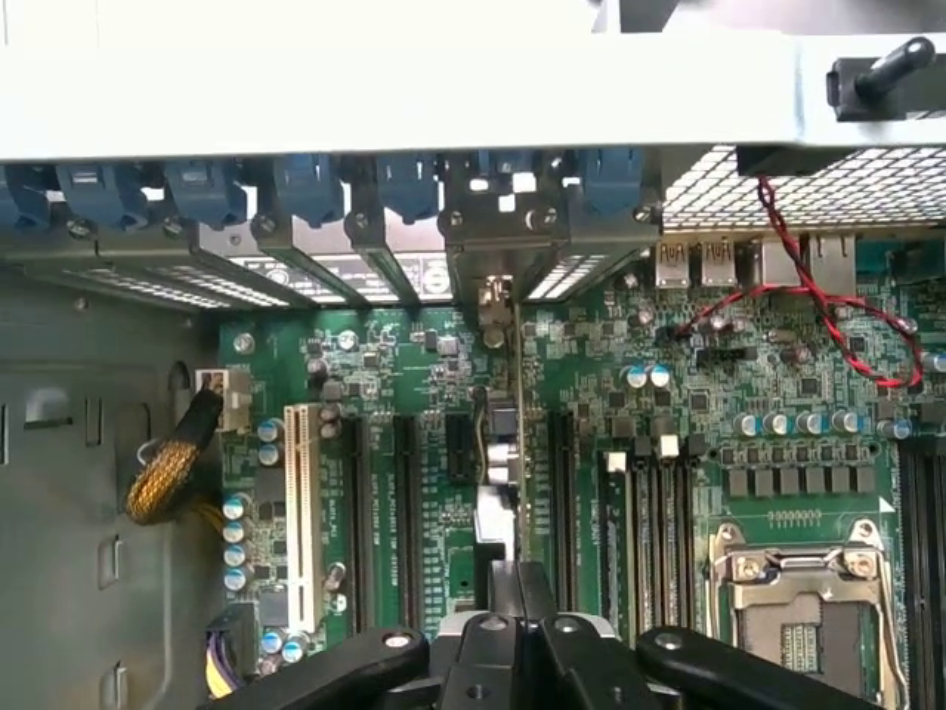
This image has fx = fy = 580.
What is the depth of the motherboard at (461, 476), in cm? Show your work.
Physical size: about 27.7 cm
Edges: (223, 463), (904, 501)
Size in pixels = sqrt((904 - 223)^2 + (501 - 463)^2) = 682 px
Distance from the camera = focal length * physical size / size in pixels = 580 * 27.7 / 682 = 23.6 cm
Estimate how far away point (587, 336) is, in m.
0.237
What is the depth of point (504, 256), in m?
0.135
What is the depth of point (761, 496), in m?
0.235
